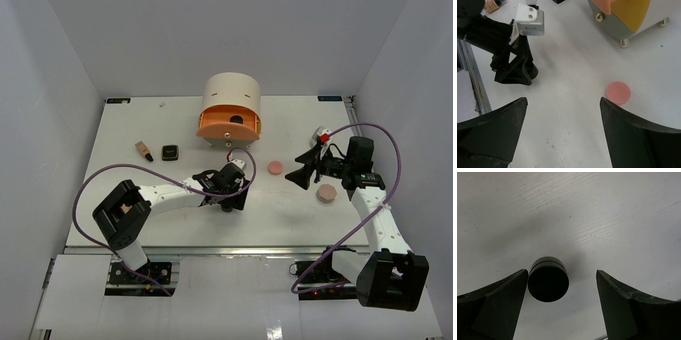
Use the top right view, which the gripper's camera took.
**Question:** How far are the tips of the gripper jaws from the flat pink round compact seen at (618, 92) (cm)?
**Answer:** approximately 20.7 cm

